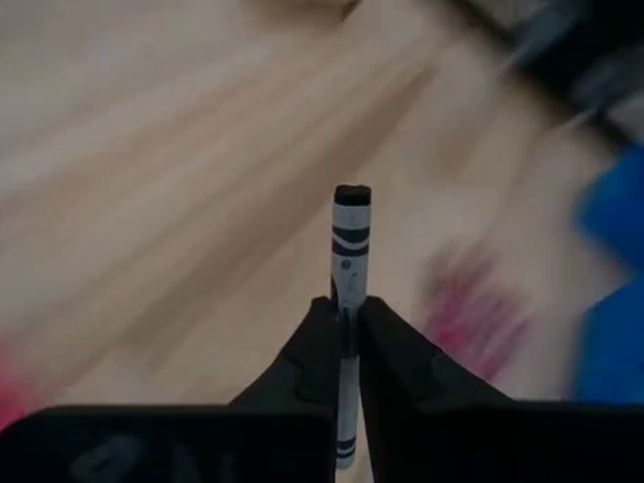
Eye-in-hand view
The spot at (514, 189) is it farther from camera than the grey-white crayon at pixel (350, 242)?
=> Yep.
The spot at (526, 40) and the spot at (286, 150): which is further from the camera?
=> spot at (526, 40)
How far is the spot at (18, 405) from me, looking through this camera (inches)? Roughly is fine.
=> 7
Which is nearer to the camera, would you say: the spot at (595, 321) or the spot at (552, 207)?
=> spot at (595, 321)
From this vantage point, how far off is the spot at (340, 161) (inches)? Roughly is fine.
=> 13
how far is it the spot at (18, 405) to the grey-white crayon at pixel (350, 242)
Use inches. Roughly is fine.
=> 7
